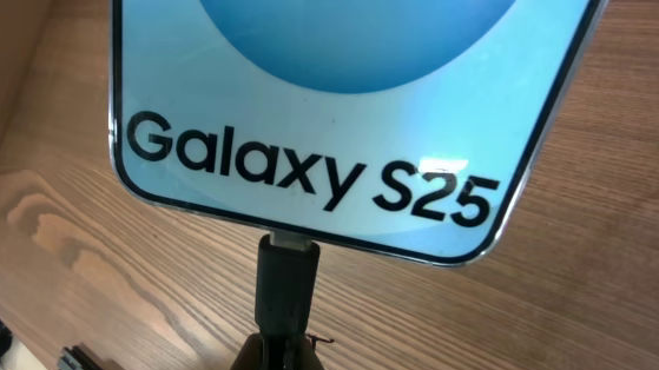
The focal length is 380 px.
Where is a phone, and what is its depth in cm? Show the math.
Pixel: (335, 121)
Endpoints: (110, 133), (545, 133)
Span in pixels = 545 - 110 = 435 px
True span ~ 7.2 cm
Depth = focal length * true span / span in pixels = 380 * 7.2 / 435 = 6.3 cm
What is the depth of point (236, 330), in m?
0.397
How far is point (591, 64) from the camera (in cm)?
28.7
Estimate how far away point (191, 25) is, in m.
0.061
